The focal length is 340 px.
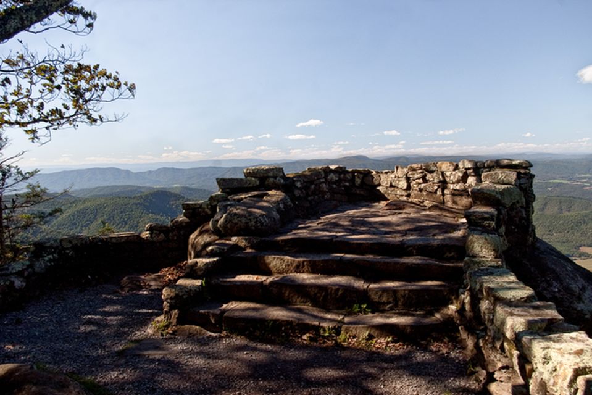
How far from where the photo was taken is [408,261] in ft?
17.7

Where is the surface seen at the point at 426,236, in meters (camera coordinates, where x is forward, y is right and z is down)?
(6.36, 2.45, 0.72)

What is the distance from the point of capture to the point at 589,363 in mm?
2322

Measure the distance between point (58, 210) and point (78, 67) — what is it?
6051 millimetres

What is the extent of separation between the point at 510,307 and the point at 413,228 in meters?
3.52

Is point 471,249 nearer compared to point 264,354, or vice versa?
point 264,354

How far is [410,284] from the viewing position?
5.18 meters

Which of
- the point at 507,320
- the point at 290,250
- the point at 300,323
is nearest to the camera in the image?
the point at 507,320

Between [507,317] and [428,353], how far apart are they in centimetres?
122

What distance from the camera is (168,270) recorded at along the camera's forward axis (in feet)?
27.7

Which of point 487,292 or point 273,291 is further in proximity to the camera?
point 273,291

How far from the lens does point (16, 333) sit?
5293 mm

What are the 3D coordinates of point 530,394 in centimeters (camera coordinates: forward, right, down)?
(283, 196, 165)

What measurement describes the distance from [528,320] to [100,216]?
70569mm

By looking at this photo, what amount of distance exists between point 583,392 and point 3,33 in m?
8.42

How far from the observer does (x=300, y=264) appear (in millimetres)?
5969

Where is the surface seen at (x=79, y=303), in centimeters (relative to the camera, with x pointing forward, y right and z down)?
(673, -430, 211)

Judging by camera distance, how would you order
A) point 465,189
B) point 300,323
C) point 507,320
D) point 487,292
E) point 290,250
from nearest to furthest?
point 507,320, point 487,292, point 300,323, point 290,250, point 465,189

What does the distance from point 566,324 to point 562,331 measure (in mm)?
148

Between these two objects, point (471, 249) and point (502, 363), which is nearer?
point (502, 363)

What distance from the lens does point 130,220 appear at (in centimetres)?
6119

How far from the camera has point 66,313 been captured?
624 centimetres

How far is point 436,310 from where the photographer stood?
4809 mm
